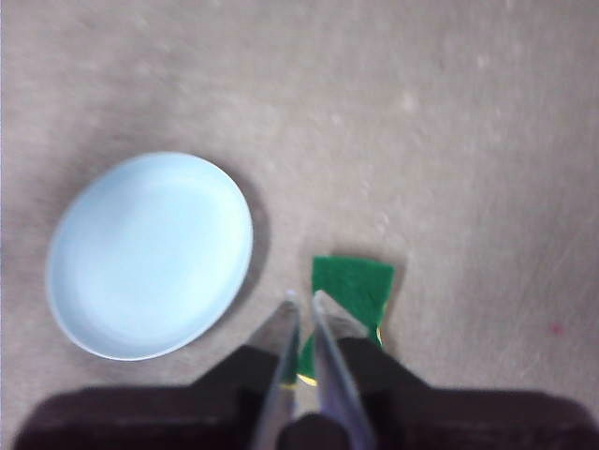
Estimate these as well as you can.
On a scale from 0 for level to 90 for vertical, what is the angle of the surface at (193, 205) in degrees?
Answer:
2°
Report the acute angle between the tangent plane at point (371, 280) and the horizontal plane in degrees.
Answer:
21°
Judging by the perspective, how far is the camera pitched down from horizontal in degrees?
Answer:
65°
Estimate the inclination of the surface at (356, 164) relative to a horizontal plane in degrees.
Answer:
0°
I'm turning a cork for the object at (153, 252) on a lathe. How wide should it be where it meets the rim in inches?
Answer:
8 inches
